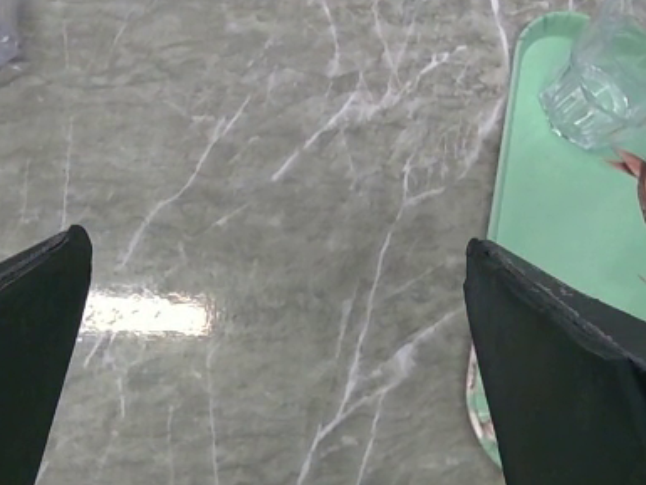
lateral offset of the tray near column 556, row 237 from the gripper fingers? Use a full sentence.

To be in line with the tray near column 556, row 237, the fingertips should slide 16.5 cm right.

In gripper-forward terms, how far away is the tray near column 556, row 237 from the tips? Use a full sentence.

Only counting the approach direction, the tray near column 556, row 237 is forward of the fingertip plane by 15.4 cm.

